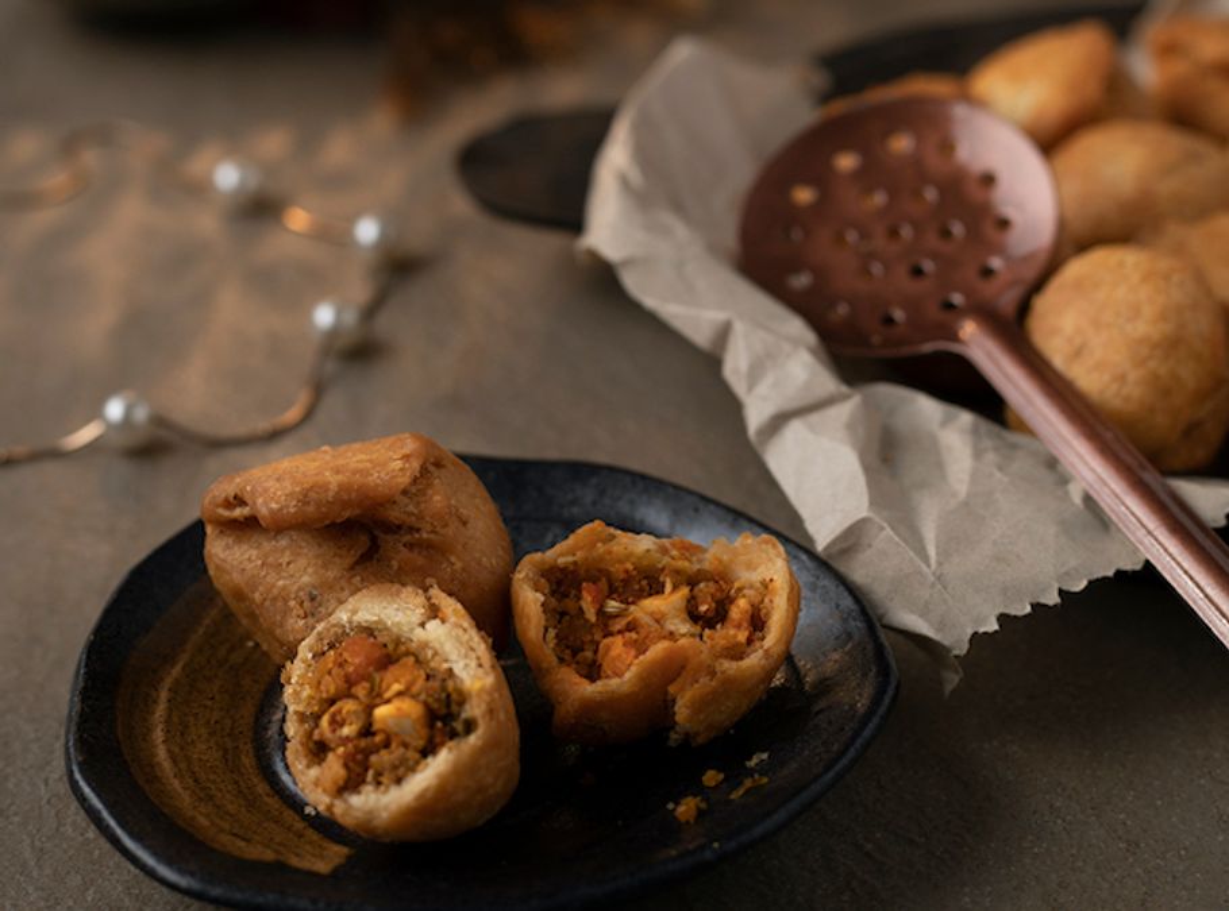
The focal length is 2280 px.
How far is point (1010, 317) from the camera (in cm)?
52.7
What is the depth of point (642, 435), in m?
0.555
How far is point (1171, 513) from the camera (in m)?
0.451
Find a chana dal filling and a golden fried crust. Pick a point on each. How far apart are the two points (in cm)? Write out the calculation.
Chana dal filling: at (644, 610), depth: about 42.0 cm
Golden fried crust: at (353, 536), depth: about 42.6 cm
Offset across the image: about 5.6 cm
Depth offset = 42.6 - 42.0 = 0.6 cm
Total distance = sqrt(offset across the image^2 + depth offset^2) = sqrt(5.6^2 + 0.6^2) = 5.6 cm
